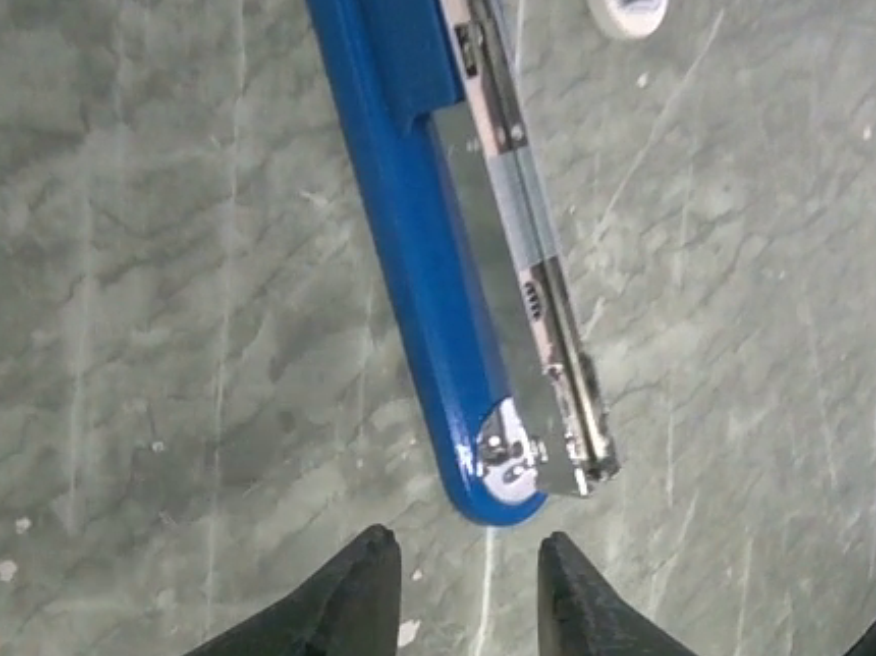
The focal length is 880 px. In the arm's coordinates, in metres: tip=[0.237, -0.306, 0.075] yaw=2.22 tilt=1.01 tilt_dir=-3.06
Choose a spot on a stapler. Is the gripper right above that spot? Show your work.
Stapler: at (445, 253)
Going straight down, the gripper lands at: (280, 495)
Offset right in the image ≈ 0.032 m
Offset up in the image ≈ 0.056 m
Image right, in the arm's axes = (cos(yaw), sin(yaw)) = (cos(2.22), sin(2.22)) = (-0.605, 0.797)
Image up, in the arm's axes = (-sin(yaw), cos(yaw)) = (-0.797, -0.605)
Move = offset right × image right + offset up × image up = 0.032 × (-0.605, 0.797) + 0.056 × (-0.797, -0.605) = (-0.064, -0.008) m
Goal = tip + move = (0.237, -0.306) + (-0.064, -0.008) = (0.173, -0.314) m
Distance to move = √((-0.064)² + (-0.008)²) = 0.064 m
Lined up (within 0.02 m)? 0.064 ≥ 0.02, so no
